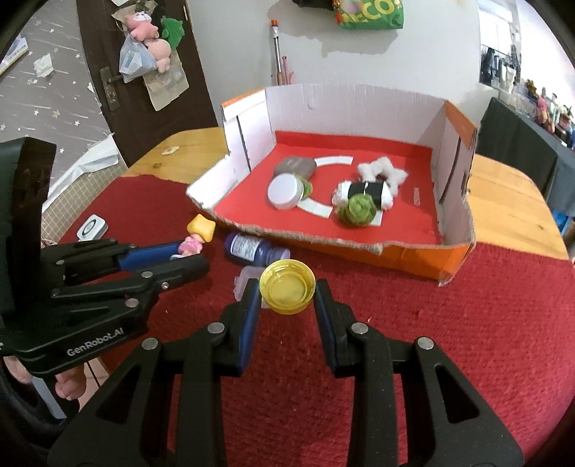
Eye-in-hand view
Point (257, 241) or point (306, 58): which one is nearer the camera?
point (257, 241)

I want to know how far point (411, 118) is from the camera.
9.5 in

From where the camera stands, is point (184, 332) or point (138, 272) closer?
point (138, 272)

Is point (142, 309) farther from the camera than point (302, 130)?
nope

